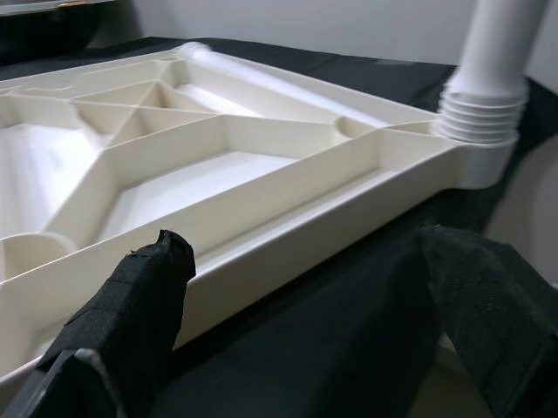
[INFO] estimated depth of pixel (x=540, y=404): 2.5 inches
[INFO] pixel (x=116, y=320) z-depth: 2.5 inches
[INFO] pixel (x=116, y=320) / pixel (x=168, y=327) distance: 0.9 inches
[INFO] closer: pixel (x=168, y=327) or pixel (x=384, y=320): Pixel (x=168, y=327)
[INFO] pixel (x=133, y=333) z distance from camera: 2.6 inches
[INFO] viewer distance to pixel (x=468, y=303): 3.1 inches
